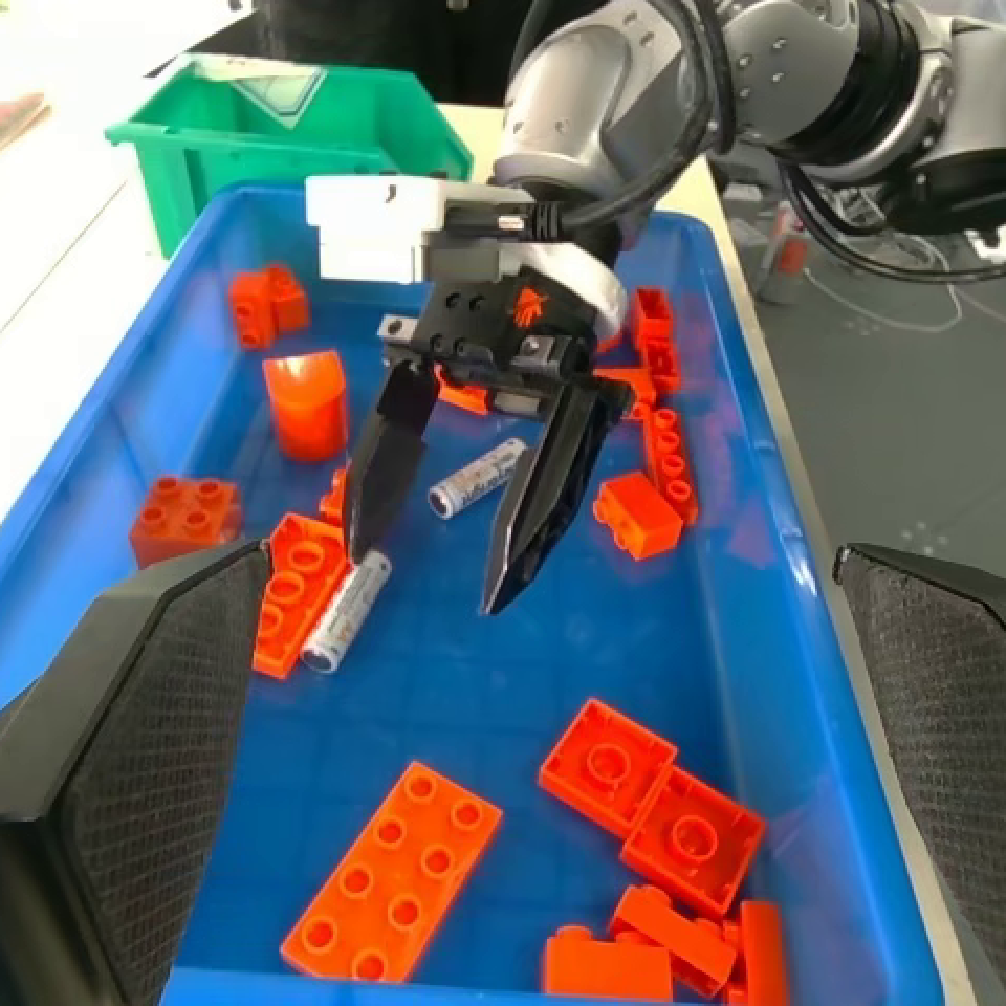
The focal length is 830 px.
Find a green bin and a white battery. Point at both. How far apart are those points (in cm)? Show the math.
Green bin: at (392, 126), depth ≈ 49.2 cm
White battery: at (342, 619), depth ≈ 26.5 cm
Difference in the image plane ≈ 26.4 cm
Depth difference = 49.2 - 26.5 = 22.7 cm
Distance = √(difference in the image plane² + depth difference²) = √(26.4² + 22.7²) = 34.8 cm
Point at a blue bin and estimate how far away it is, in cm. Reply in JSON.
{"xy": [705, 640], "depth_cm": 27.8}
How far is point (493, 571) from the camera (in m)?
0.25
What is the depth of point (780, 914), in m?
0.20
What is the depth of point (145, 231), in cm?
48.5
